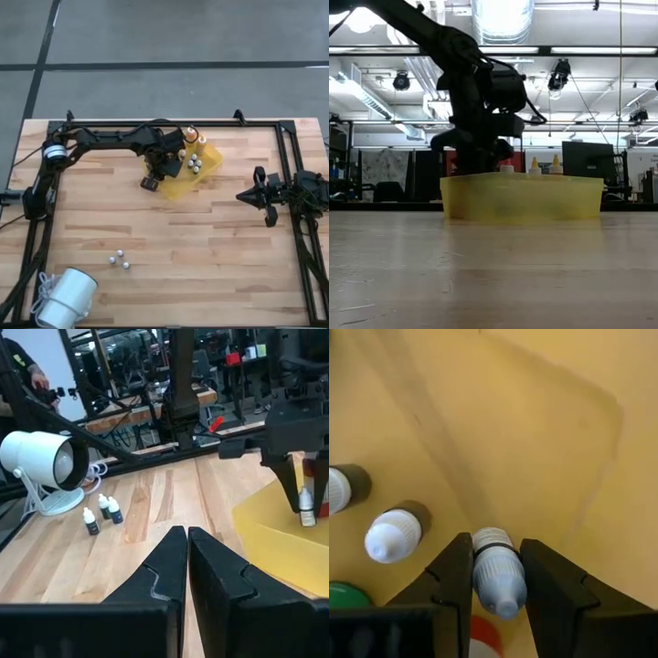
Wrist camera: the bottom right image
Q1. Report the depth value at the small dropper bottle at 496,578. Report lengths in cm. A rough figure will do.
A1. 9 centimeters

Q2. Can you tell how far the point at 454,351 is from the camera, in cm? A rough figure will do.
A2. 13 centimeters

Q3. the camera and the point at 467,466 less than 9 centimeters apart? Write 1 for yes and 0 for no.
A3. 0

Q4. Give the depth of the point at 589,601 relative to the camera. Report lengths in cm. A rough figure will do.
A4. 6 centimeters

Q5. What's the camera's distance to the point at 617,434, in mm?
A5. 139 millimeters

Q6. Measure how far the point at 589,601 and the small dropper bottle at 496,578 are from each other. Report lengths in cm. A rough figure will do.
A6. 3 centimeters

